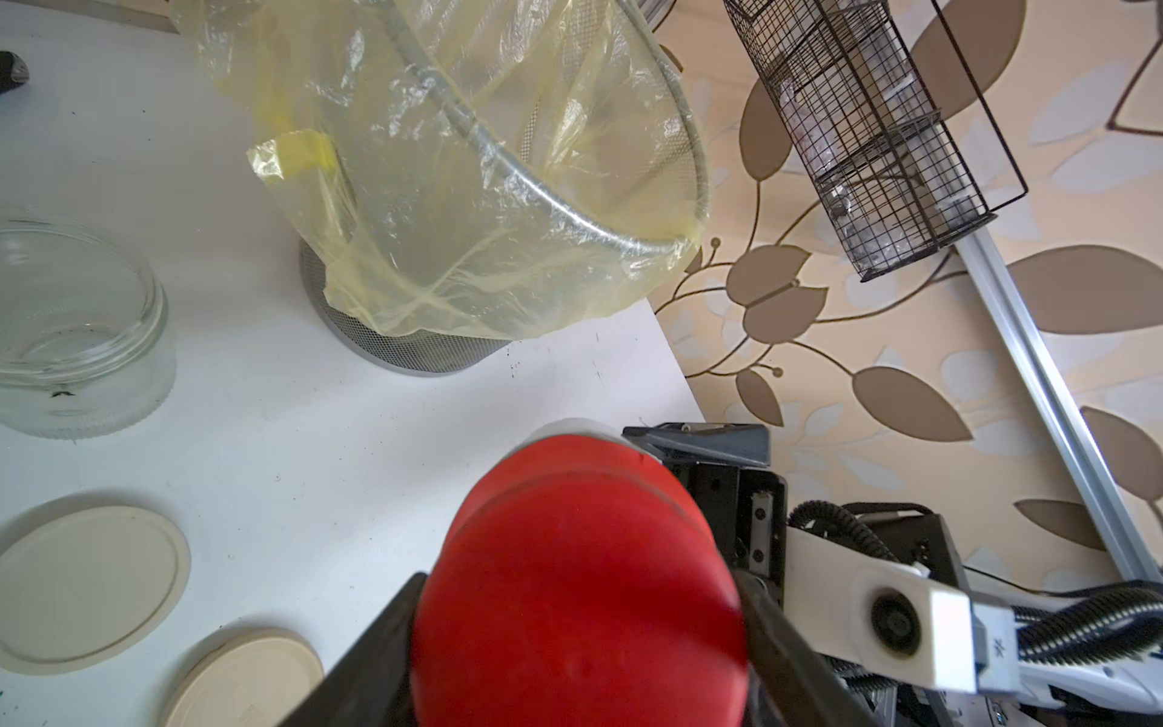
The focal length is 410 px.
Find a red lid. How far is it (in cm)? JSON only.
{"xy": [579, 617], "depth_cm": 7.1}
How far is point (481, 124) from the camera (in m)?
0.166
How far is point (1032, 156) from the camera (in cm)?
44.8
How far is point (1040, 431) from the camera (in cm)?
50.3
